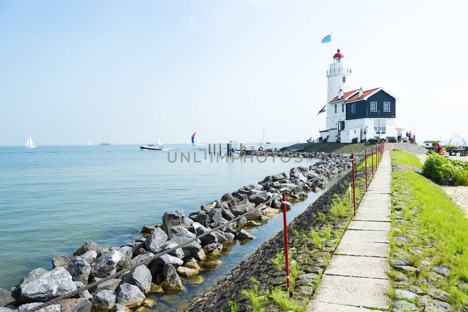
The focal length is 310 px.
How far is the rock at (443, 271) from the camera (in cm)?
482.8
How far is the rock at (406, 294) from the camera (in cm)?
411.7
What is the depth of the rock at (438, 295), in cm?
414.5
